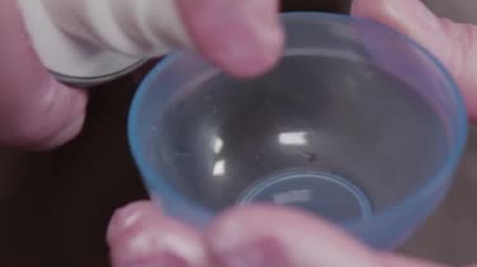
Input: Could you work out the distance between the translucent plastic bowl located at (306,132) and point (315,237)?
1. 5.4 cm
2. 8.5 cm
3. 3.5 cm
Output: 2. 8.5 cm
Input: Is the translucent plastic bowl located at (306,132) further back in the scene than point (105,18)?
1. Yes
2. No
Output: 1. Yes
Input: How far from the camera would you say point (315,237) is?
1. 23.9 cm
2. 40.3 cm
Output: 1. 23.9 cm
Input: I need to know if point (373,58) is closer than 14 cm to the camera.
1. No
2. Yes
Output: 1. No
